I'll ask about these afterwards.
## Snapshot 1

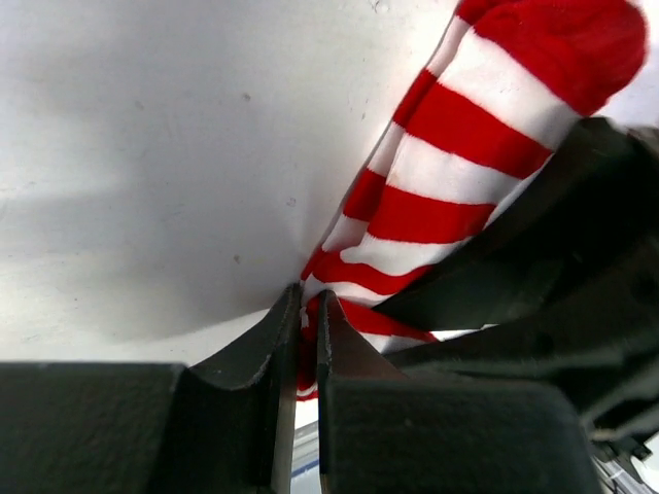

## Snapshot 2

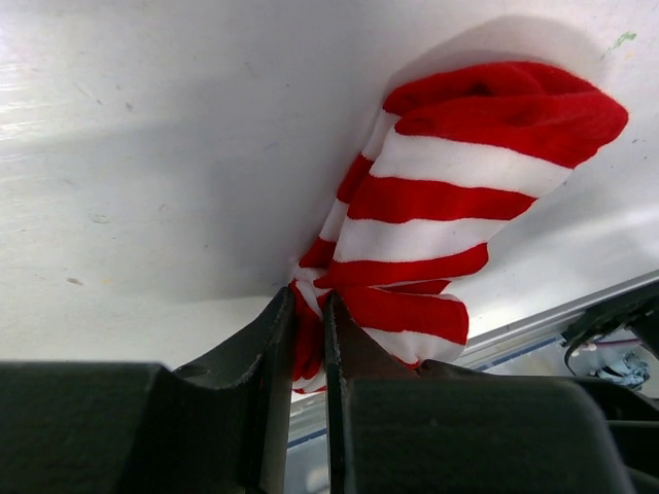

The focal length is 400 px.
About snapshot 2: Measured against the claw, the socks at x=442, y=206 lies right.
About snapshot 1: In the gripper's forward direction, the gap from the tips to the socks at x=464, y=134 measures 24 mm.
